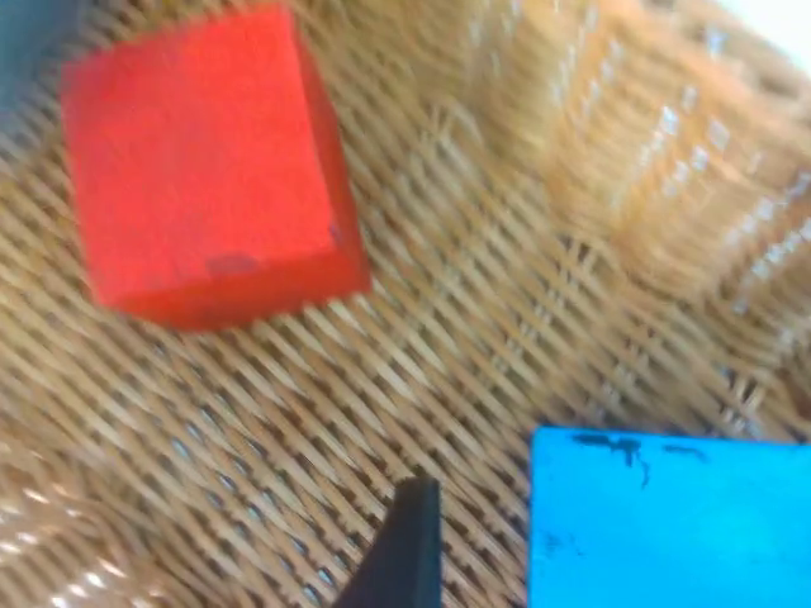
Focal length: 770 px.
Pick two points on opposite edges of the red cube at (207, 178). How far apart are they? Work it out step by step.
True size ≈ 6.8 cm
Endpoints: (174, 27), (239, 323)
Size in pixels = sqrt((239 - 174)^2 + (323 - 27)^2) = 303 px
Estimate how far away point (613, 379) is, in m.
0.186
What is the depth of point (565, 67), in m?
0.160
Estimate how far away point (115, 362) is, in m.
0.201
